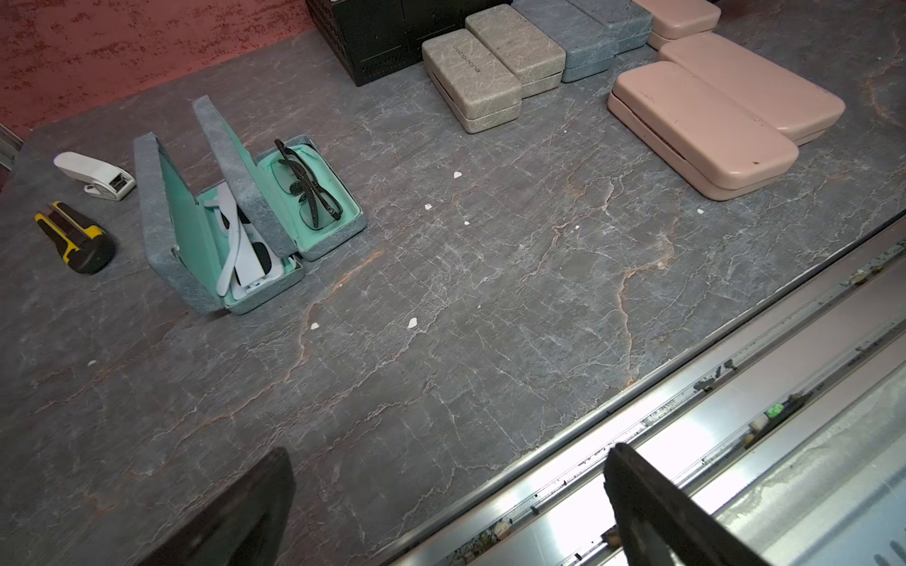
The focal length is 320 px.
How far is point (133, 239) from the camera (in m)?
0.34
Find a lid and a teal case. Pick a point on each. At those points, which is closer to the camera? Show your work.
Lid: pixel (731, 146), depth ≈ 26.0 cm
Teal case: pixel (174, 217), depth ≈ 23.5 cm
Comparison: 23.5 < 26.0
Answer: teal case
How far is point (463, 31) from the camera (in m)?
0.41
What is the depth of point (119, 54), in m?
0.49
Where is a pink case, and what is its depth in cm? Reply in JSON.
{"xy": [684, 18], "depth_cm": 37.2}
